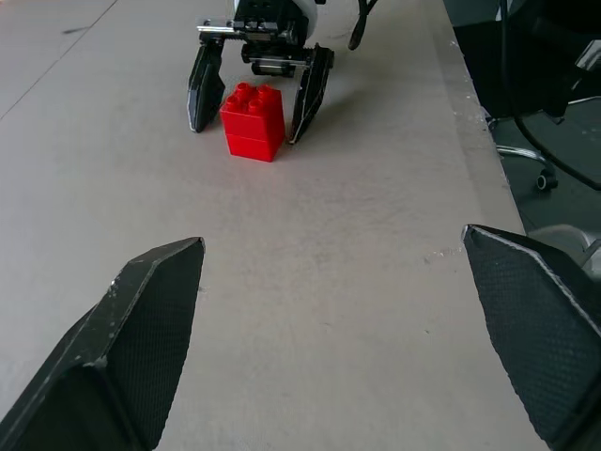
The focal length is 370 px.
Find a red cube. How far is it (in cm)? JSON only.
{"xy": [251, 112], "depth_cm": 23.6}
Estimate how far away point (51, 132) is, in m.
0.297
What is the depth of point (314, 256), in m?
0.207
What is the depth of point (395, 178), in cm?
24.0
